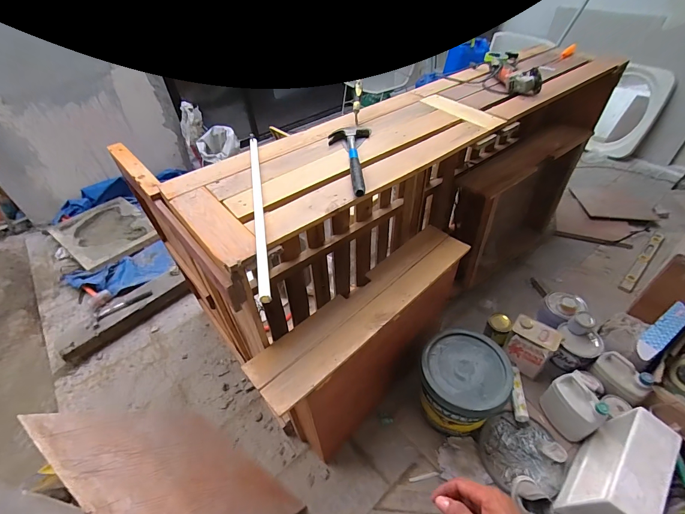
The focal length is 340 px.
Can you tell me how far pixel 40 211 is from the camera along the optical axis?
7.307 feet

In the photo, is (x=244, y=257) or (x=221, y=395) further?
(x=221, y=395)

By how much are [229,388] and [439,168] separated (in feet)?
4.581

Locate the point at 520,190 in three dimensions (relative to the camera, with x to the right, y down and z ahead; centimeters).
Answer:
(93.5, -35.2, 178.8)

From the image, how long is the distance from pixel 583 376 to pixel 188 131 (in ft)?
8.753

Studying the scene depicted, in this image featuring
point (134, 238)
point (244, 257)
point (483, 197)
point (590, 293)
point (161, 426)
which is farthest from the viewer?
point (134, 238)

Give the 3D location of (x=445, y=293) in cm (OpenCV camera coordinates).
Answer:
(39.4, 13.9, 130.2)

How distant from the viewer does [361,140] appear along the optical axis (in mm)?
1047

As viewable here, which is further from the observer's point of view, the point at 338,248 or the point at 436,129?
the point at 338,248

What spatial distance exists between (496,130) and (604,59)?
2.773 ft

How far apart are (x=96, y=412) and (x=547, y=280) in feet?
7.088

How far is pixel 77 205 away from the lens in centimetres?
230.8

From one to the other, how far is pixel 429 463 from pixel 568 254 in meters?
1.354

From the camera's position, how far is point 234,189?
870 mm

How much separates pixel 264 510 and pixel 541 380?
3.803 feet

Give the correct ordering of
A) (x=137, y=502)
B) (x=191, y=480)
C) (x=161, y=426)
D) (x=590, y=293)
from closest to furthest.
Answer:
(x=137, y=502), (x=191, y=480), (x=161, y=426), (x=590, y=293)

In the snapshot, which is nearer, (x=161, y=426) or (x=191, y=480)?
(x=191, y=480)

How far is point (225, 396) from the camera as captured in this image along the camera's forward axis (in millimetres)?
1464

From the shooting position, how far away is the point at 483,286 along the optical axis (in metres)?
1.706

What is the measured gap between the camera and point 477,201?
4.710 feet

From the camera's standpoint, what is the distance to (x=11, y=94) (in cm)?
189.6

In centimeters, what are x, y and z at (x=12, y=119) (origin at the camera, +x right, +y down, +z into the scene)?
(-189.5, -79.0, 195.2)

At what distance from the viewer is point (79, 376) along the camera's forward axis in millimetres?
1548
